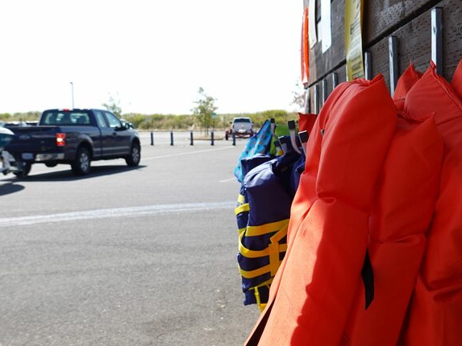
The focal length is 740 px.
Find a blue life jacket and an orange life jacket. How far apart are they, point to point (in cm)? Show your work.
Blue life jacket: pixel (264, 220), depth ~ 188.5 cm
Orange life jacket: pixel (318, 263), depth ~ 120.5 cm
Gap in the image plane ~ 16.0 cm
Depth gap = 188.5 - 120.5 = 68.0 cm
Distance = sqrt(gap in the image plane**2 + depth gap**2) = sqrt(16.0**2 + 68.0**2) = 69.9 cm
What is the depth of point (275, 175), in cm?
188.2
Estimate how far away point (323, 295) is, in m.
1.194
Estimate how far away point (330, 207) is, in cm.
121.2
